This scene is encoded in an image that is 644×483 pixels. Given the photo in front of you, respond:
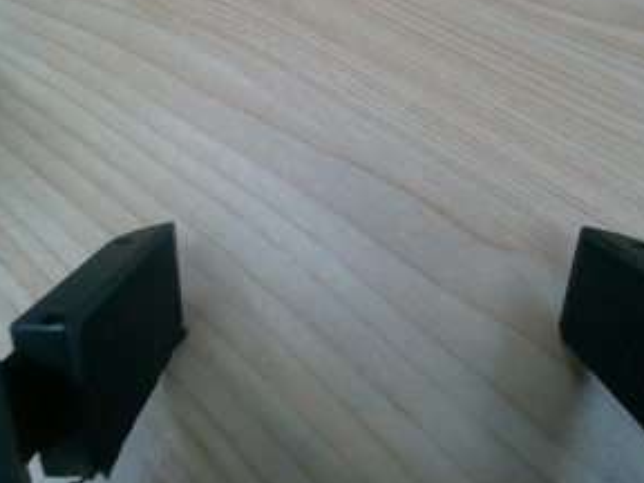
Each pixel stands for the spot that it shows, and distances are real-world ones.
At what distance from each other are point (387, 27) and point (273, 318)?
9.3 cm

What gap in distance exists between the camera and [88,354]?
2.45 inches

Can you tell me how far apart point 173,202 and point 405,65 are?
0.241 feet

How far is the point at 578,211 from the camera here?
11.3cm

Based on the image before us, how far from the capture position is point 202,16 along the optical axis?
5.69 inches

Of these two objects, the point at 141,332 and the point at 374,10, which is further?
the point at 374,10

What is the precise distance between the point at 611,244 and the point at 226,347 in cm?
7.3

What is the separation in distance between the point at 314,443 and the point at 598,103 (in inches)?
4.41

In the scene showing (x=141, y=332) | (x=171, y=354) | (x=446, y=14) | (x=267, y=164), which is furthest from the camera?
(x=446, y=14)

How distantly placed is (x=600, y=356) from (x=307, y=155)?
0.249 feet

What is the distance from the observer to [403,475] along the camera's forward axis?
89mm

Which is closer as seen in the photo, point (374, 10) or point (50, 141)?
point (50, 141)

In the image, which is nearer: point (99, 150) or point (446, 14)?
point (99, 150)

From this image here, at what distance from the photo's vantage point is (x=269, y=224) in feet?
0.37

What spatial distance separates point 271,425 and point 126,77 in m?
0.10

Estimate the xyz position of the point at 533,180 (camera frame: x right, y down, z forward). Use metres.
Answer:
(0.051, -0.015, 0.117)

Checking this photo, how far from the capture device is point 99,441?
2.59 inches

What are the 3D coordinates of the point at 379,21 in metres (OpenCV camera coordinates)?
(0.017, -0.066, 0.143)

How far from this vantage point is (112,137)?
0.407 feet

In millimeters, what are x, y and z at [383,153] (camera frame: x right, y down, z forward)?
(15, -22, 121)

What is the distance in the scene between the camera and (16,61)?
0.449 feet

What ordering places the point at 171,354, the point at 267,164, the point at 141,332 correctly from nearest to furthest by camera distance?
the point at 141,332
the point at 171,354
the point at 267,164

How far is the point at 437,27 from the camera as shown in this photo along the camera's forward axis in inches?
5.58
